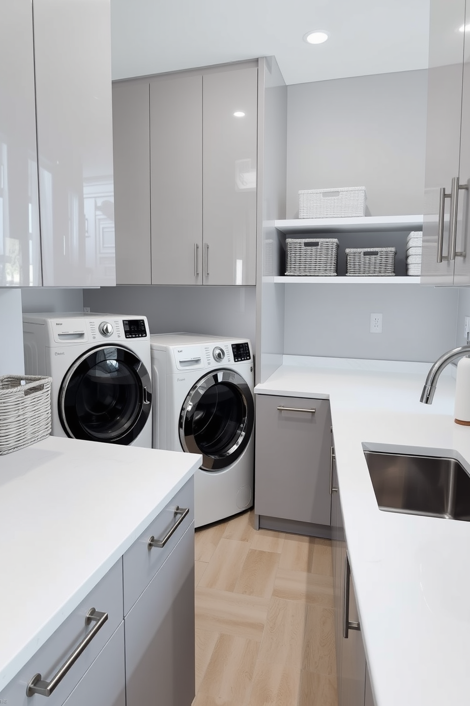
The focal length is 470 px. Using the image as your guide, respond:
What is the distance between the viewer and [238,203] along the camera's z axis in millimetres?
2524

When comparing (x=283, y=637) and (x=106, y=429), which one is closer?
(x=283, y=637)

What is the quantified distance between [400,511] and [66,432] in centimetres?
140

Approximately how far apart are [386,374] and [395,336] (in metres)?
0.26

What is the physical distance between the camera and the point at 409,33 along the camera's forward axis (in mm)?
2216

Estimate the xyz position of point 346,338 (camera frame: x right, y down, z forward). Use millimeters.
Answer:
(701, -92, 2970)

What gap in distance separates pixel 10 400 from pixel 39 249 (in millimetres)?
434

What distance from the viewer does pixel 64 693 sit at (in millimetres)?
767

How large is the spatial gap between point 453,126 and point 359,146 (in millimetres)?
1777

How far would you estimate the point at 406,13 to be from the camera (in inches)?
80.1

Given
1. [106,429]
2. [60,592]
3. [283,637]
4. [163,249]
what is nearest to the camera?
[60,592]

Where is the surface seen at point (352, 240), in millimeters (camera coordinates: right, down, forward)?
(715, -679, 2865)

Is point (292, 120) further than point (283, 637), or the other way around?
point (292, 120)

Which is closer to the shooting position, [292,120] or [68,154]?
[68,154]

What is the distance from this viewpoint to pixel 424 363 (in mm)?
2829

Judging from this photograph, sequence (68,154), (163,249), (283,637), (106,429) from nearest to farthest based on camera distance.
1. (68,154)
2. (283,637)
3. (106,429)
4. (163,249)

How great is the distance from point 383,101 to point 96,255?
228 centimetres

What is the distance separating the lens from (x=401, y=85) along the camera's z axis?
273cm

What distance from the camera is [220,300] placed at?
9.81 ft

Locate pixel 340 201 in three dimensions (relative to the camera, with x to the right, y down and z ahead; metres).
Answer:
(0.57, -0.81, 2.53)

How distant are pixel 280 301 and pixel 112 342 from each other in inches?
46.2

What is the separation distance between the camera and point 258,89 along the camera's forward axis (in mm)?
2431

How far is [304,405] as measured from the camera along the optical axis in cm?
239
